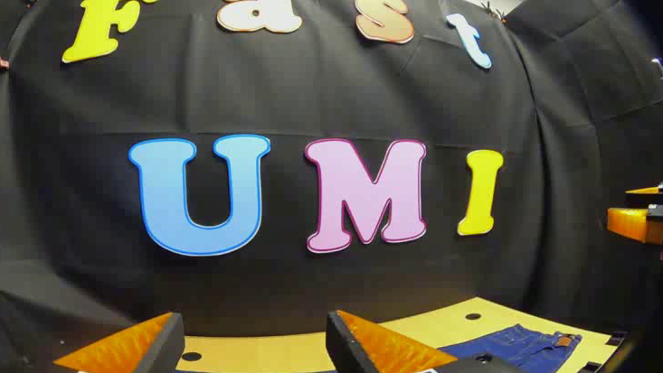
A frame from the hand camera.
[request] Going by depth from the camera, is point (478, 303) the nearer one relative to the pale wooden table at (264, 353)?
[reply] Nope.
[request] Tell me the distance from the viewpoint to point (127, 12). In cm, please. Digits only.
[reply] 56.3
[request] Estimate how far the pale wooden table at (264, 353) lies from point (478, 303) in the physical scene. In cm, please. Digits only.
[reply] 78.0
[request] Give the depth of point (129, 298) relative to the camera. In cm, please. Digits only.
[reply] 60.3
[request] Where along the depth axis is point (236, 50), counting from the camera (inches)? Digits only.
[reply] 26.1
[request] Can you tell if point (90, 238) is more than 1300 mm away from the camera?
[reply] Nope.
